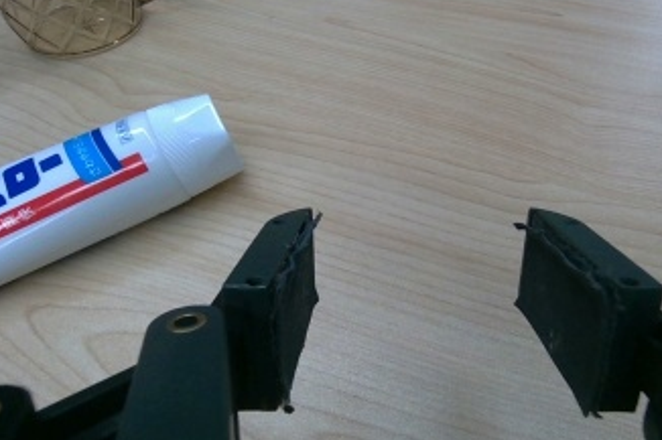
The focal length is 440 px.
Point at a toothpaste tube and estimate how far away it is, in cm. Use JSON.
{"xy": [78, 191], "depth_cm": 15.8}
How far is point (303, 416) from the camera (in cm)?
14.0
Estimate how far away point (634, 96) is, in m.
0.236
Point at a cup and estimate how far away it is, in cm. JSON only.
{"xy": [72, 9], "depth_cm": 24.4}
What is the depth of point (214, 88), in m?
0.241
